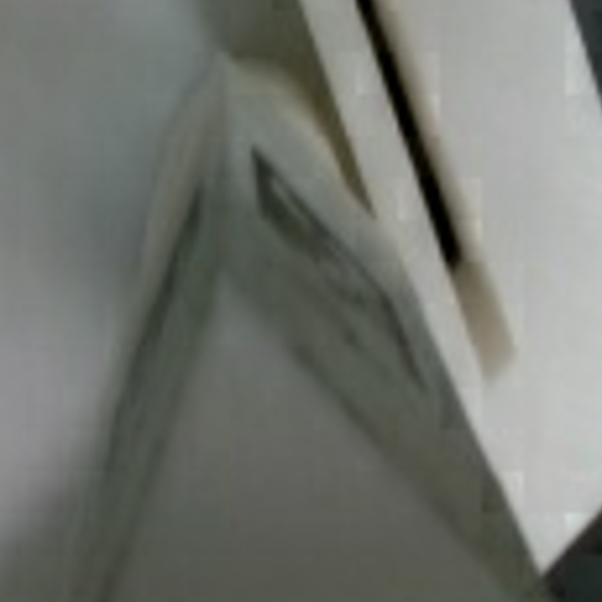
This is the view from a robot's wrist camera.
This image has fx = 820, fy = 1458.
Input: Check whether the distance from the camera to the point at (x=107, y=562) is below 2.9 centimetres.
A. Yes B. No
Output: B
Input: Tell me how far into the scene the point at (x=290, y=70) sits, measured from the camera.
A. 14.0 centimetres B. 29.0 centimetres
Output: A
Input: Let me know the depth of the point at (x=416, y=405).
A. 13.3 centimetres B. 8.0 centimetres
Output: B
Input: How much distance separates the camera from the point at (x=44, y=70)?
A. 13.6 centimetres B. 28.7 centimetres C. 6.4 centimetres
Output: A
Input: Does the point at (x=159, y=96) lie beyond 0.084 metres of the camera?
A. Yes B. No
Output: A
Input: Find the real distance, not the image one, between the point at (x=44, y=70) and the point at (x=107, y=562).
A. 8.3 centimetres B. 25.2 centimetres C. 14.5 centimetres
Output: A
